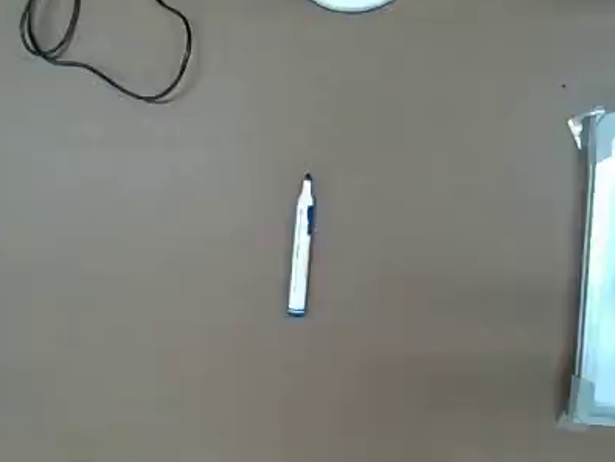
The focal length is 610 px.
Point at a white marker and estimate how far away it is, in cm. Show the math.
Position in the image: (300, 246)
Edges: (296, 317), (309, 172)
Size in the image = √((309 − 296)² + (317 − 172)²) = 146 px
Physical size ≈ 13.8 cm
Distance from the camera = focal length × physical size / size in the image = 610 × 13.8 / 146 = 57.7 cm
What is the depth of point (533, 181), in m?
0.572
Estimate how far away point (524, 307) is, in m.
0.584
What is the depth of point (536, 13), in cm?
55.6
